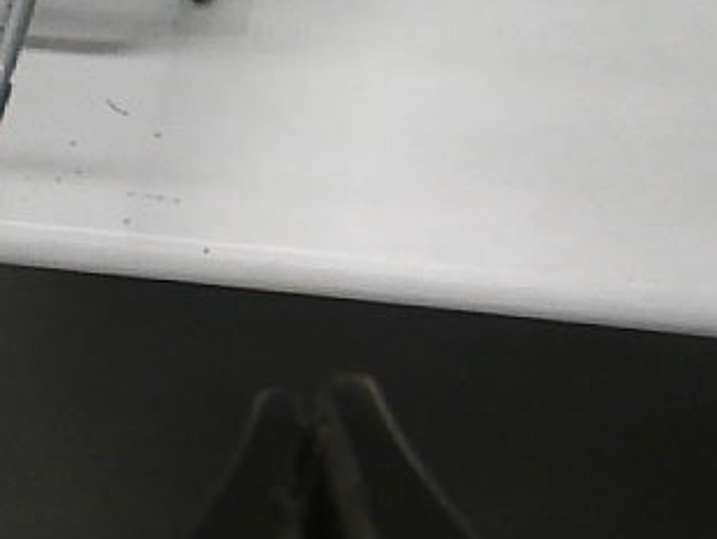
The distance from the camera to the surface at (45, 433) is 1.148 m.
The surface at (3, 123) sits 0.430 m from the camera.
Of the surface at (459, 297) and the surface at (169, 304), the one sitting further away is the surface at (169, 304).
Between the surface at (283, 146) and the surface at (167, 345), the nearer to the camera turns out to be the surface at (283, 146).
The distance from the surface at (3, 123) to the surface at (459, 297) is 0.186 m.
